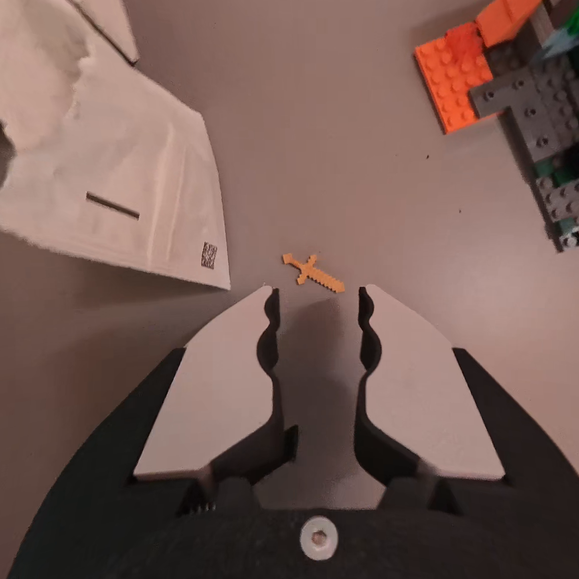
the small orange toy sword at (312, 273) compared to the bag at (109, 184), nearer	The bag
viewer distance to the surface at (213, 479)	62 millimetres
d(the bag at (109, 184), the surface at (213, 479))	87 millimetres
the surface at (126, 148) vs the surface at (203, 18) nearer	The surface at (126, 148)
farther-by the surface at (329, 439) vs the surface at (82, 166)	66 millimetres
